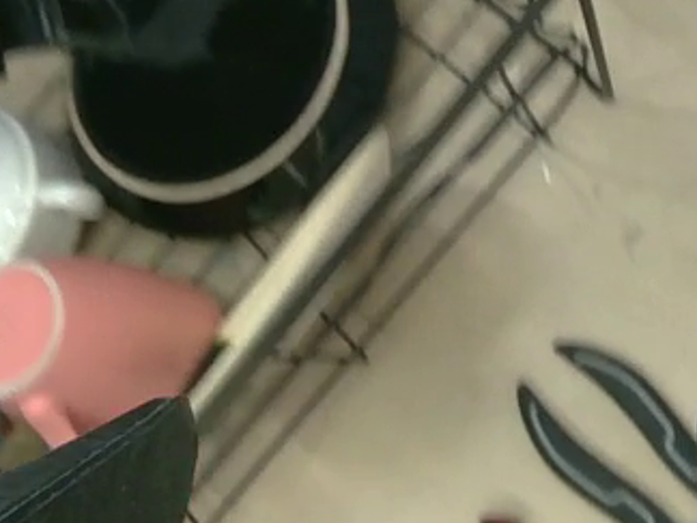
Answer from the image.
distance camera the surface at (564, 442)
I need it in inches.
about 16.5 inches

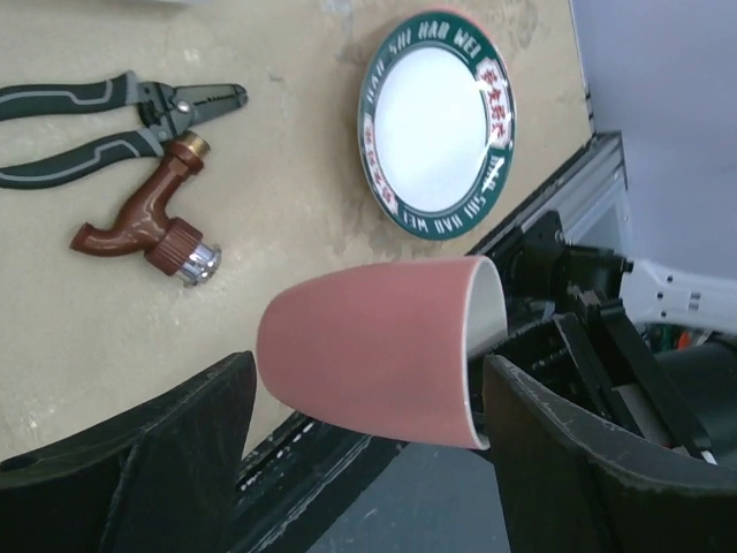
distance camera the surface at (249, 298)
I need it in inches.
about 16.2 inches

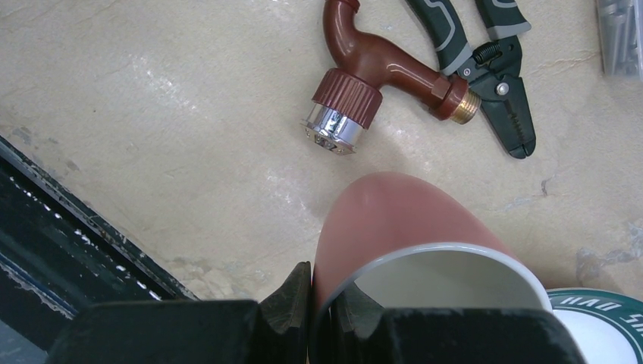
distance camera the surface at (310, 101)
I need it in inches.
about 8.5 inches

